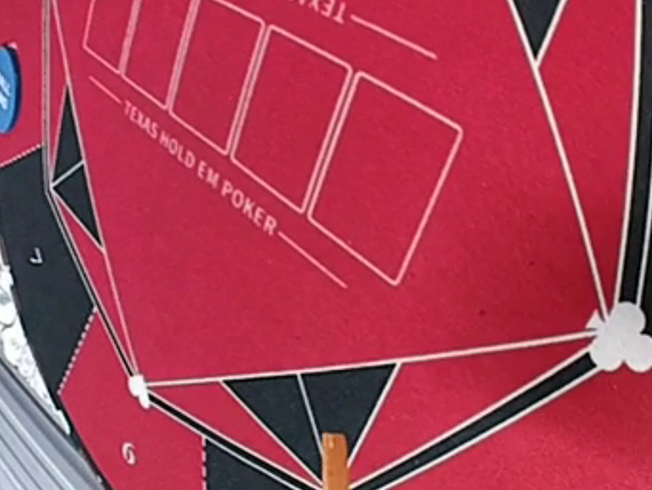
[request] If I'm looking through this camera, how far away is the surface at (x=344, y=132) (centimetres)? Answer in a sentence.
[reply] The camera is separated from the surface at (x=344, y=132) by 17.3 cm.
[request] delta depth the surface at (x=8, y=485) vs the surface at (x=464, y=321) (centimetres)? Answer in a sentence.
[reply] The surface at (x=8, y=485) is more remote from the camera than the surface at (x=464, y=321) by 30.5 cm.
[request] Out of the surface at (x=334, y=52) and the surface at (x=475, y=18), which one is the farther away? Answer in a sentence.
[reply] Comparing the surface at (x=475, y=18) and the surface at (x=334, y=52), the more distant object is the surface at (x=334, y=52).
[request] What's the range from the camera to the surface at (x=244, y=35) (centimetres)? Answer in a sentence.
[reply] From where the picture was taken, the surface at (x=244, y=35) is about 19.3 cm away.
[request] Guess how far the surface at (x=305, y=113) is from the lens. Give it in centimetres. Answer in a sentence.
[reply] Relative to the camera, the surface at (x=305, y=113) sits at a depth of 18.1 cm.
